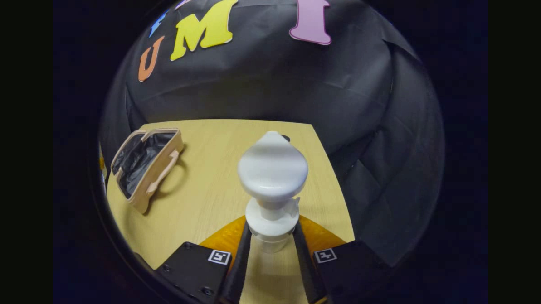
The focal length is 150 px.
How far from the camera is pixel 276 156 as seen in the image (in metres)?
0.078

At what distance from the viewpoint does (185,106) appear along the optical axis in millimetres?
583

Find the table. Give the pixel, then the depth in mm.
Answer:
(216, 199), 302 mm

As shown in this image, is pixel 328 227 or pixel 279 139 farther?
pixel 328 227

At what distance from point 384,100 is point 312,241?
77.2 cm

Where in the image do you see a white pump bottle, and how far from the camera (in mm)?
[273,171], 70 mm

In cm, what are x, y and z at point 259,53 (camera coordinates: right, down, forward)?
(-4.1, -41.0, 40.4)

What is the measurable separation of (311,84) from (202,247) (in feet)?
1.986

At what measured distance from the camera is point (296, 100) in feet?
1.800

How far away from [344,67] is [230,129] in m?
0.559

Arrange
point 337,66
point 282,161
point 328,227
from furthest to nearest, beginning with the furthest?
point 337,66 → point 328,227 → point 282,161

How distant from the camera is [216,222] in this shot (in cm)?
25.4

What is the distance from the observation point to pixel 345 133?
64.9 cm

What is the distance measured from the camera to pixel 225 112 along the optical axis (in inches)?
23.67

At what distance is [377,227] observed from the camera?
21.50 inches

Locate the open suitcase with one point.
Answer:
[146, 167]

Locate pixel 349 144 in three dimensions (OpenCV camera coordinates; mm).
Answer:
(436, -45, 698)

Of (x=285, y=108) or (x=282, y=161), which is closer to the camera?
(x=282, y=161)

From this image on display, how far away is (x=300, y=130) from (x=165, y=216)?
22.56 inches

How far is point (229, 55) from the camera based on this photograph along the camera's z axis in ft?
1.338
